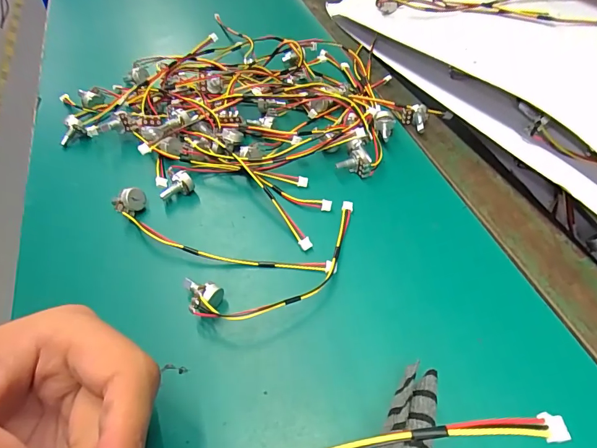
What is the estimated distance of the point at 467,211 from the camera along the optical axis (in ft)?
0.888

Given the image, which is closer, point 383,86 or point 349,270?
point 349,270

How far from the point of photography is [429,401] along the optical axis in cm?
17.4

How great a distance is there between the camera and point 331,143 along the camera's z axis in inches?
12.00

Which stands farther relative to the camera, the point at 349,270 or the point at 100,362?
the point at 349,270

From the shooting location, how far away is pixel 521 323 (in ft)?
0.727

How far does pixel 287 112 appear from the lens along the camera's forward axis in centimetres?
34.7

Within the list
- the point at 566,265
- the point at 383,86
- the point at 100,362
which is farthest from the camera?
the point at 383,86

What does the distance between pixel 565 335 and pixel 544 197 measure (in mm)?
122

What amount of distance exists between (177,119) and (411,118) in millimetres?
191

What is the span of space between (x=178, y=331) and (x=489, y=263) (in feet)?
0.652

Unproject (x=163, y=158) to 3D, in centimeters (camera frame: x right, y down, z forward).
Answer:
(-10.7, -5.2, 31.8)

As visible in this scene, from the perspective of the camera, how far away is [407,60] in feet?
1.210

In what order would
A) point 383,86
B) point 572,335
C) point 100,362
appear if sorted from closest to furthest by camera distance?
1. point 100,362
2. point 572,335
3. point 383,86

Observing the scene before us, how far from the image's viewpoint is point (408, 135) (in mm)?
324

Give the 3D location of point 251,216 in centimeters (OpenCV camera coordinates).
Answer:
(-3.3, -0.6, 28.3)

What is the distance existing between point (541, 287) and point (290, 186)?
0.592 feet

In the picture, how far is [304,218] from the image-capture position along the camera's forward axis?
0.916 feet

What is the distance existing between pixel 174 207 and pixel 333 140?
13.2cm

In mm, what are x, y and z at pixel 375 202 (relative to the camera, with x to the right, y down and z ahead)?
(57, -16, 288)

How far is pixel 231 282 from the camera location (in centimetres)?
25.2

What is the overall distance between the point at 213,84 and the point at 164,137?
6.2cm

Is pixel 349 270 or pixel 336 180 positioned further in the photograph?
pixel 336 180
